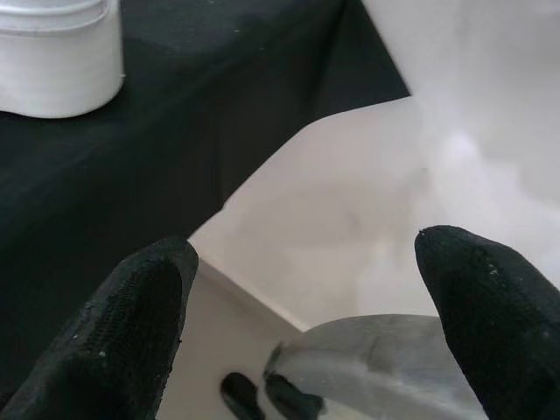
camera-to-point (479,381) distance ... 7.5 cm
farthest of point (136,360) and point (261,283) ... Point (261,283)
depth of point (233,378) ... 81.1 cm
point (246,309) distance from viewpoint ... 85.4 cm
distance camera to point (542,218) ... 40.4 cm
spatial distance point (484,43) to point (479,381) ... 33.7 cm
